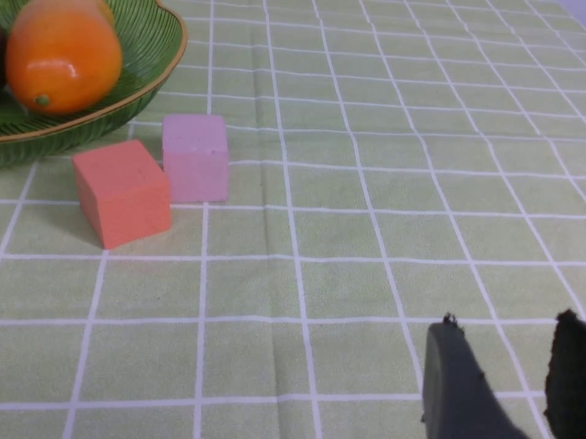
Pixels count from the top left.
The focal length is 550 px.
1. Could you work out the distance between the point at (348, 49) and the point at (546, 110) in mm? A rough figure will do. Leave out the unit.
168
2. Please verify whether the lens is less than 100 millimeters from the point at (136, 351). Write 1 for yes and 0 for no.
0
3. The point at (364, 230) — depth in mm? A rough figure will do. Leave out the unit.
312
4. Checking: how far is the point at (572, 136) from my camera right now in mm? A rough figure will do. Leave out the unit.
414
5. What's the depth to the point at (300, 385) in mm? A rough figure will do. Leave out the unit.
235
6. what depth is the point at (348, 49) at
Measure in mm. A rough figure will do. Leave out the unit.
483
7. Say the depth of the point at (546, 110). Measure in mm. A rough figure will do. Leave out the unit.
439
